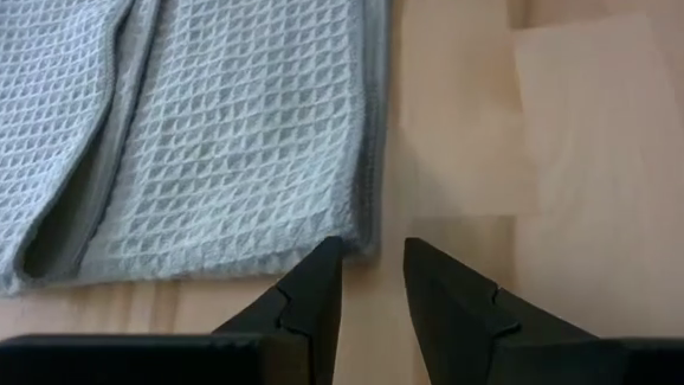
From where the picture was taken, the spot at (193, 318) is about 126 mm away.
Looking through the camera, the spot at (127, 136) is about 162 mm away.
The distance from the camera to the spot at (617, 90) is 126 mm.
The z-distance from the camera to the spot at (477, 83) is 139 mm.
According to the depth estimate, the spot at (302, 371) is 56 mm from the camera.
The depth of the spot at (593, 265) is 107 mm.
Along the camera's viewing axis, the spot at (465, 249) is 117 mm out.
